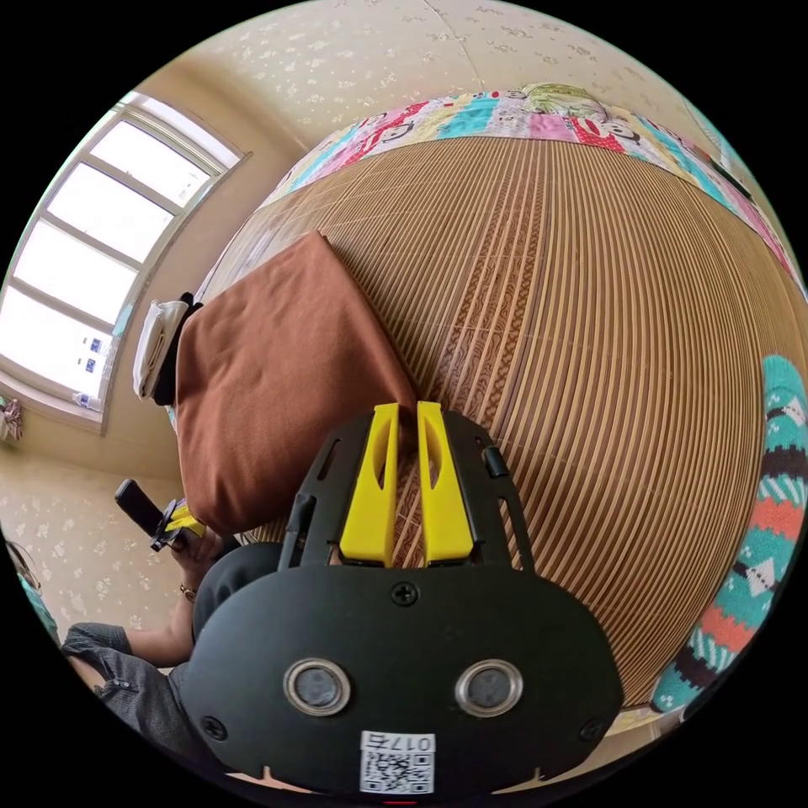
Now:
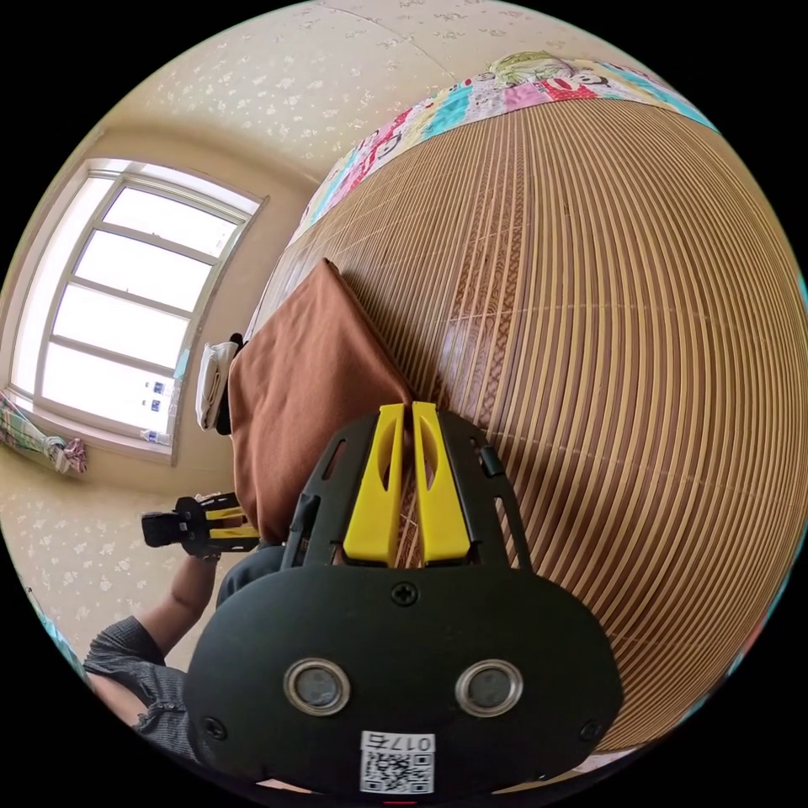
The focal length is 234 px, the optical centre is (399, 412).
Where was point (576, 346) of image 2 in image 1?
[571, 376]
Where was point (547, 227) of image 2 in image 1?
[559, 266]
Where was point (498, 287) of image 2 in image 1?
[507, 308]
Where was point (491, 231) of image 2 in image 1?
[504, 252]
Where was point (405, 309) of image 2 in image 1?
[405, 303]
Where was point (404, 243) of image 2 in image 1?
[409, 237]
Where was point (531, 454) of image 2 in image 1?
[527, 460]
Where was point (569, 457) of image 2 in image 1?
[558, 465]
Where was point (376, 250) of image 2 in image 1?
[375, 235]
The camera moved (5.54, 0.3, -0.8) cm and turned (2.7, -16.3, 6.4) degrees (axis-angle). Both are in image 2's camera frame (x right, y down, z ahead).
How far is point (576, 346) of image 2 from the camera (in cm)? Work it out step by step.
Same point in image 1: (571, 376)
Lens distortion: too large to triangulate
Depth ≈ 11.6 cm
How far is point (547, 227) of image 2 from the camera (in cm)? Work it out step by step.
Same point in image 1: (559, 266)
Lens distortion: too large to triangulate
Depth ≈ 13.5 cm
